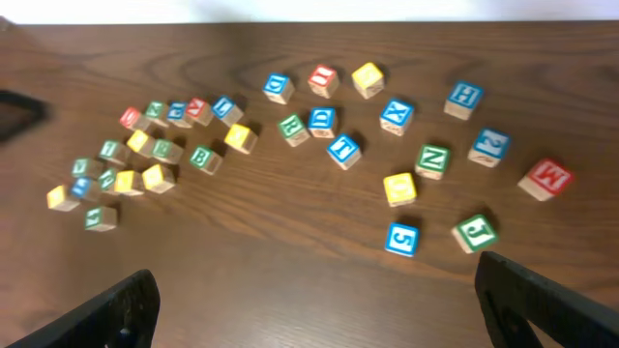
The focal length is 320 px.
### If you measured from the camera, would the blue-lettered cube @ (465, 96) or the block @ (546, 179) be closer?
The block

### How much is the distance from the yellow cube @ (400, 191) to the block @ (546, 179)?
0.146 meters

### I need the width of the yellow cube @ (400, 191).
0.032 meters

### Am I right that the blue-lettered cube @ (465, 96) is wider than 0.05 meters? (yes/no)
No

### Looking at the picture, what's the actual width of the block @ (546, 179)?
0.040 meters

### What depth would a depth sensor at the camera report for the yellow cube @ (400, 191)?
0.359 meters

